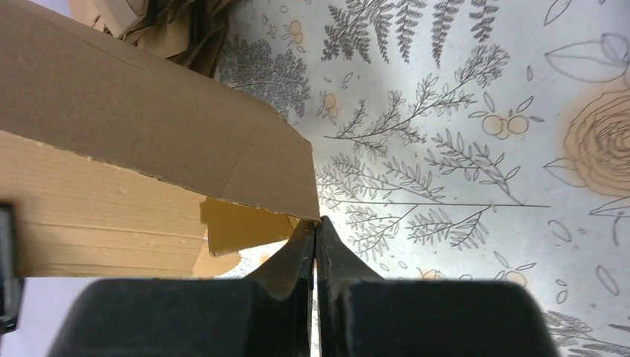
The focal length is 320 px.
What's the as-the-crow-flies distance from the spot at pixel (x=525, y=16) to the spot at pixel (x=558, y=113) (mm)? 42
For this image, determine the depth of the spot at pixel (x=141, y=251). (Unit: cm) 26.4
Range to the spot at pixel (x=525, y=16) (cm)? 13.1
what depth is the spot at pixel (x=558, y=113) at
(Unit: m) 0.130
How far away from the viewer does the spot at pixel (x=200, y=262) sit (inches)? 11.8
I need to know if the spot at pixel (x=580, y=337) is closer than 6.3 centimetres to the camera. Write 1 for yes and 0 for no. 0
